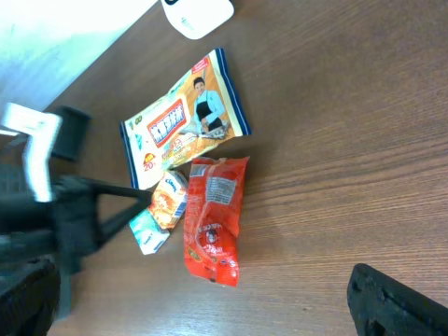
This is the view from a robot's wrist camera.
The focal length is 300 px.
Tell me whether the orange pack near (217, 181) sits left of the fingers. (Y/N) N.
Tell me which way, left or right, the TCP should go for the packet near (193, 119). left
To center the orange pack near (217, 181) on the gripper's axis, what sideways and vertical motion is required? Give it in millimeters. right by 16 and down by 98
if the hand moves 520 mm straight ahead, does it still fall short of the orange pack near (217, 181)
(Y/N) N.
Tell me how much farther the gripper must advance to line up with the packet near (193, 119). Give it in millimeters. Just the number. 338
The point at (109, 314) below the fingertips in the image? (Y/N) Y.
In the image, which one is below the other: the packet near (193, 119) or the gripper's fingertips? The gripper's fingertips.
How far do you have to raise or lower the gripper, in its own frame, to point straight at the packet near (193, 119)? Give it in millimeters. down by 43
